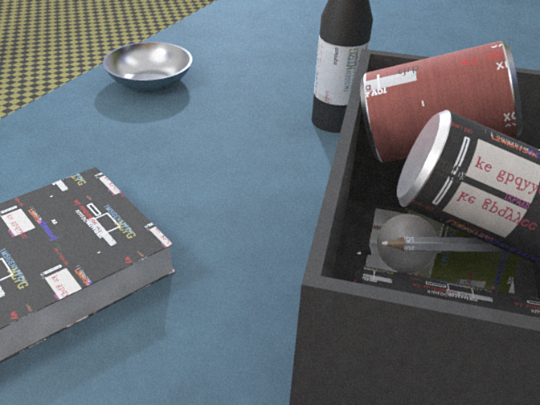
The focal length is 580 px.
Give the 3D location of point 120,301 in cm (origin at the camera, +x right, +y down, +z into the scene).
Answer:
(-13.1, 8.7, 50.3)

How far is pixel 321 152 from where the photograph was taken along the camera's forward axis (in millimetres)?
697

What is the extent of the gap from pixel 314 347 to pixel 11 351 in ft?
0.87

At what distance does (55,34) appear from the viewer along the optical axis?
269.4cm

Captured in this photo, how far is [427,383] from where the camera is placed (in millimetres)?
322

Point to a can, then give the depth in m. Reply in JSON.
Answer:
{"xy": [511, 195], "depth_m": 0.337}

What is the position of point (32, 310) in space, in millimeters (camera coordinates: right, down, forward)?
(-185, 84, 447)

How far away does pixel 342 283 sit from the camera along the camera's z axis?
0.978 feet

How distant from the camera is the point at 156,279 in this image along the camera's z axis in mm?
524

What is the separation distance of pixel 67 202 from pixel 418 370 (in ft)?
1.22

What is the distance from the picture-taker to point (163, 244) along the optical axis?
51.0 centimetres

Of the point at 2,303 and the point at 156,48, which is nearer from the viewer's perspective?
the point at 2,303

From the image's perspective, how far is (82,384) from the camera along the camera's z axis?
438 mm

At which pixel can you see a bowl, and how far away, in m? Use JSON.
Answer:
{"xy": [148, 65], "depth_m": 0.847}

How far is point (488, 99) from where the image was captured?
16.22 inches

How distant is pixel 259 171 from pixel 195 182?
75 millimetres

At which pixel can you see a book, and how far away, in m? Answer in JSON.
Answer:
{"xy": [20, 276], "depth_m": 0.474}

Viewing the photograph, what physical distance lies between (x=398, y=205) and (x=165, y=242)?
251 mm
